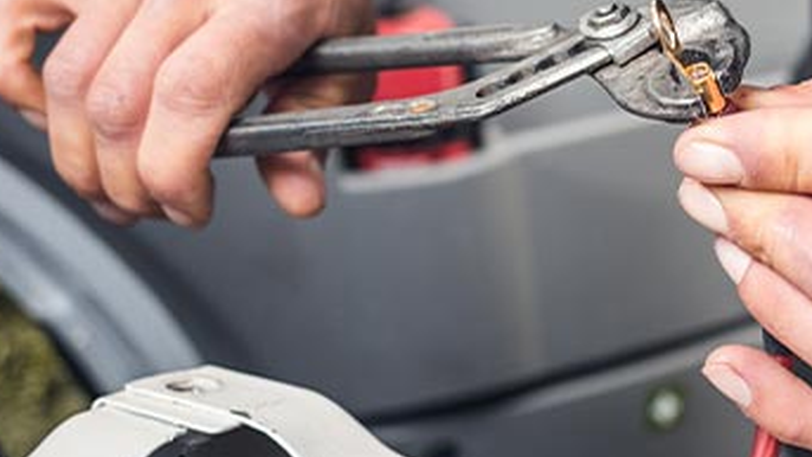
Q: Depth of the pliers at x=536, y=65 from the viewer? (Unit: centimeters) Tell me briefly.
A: Around 61.2 cm.
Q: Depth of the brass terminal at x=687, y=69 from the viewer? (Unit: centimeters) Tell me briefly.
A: Around 57.9 cm.
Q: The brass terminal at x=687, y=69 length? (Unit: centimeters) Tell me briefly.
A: It measures roughly 3.4 cm.
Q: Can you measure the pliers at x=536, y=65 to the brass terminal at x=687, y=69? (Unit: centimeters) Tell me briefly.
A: The distance is about 5.2 cm.
